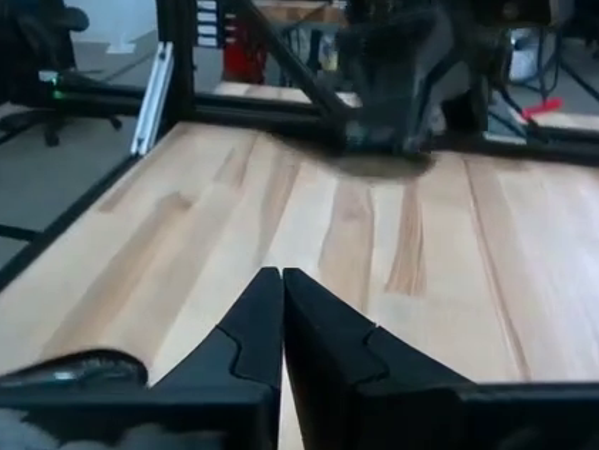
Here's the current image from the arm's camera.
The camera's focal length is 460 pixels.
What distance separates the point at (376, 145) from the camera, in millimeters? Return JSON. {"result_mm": 234}
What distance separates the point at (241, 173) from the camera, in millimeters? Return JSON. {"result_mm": 517}
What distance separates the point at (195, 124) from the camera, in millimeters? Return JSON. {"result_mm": 629}
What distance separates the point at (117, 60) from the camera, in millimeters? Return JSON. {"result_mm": 3367}
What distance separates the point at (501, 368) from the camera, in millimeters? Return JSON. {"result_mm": 317}
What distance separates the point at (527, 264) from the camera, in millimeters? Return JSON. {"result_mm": 413}
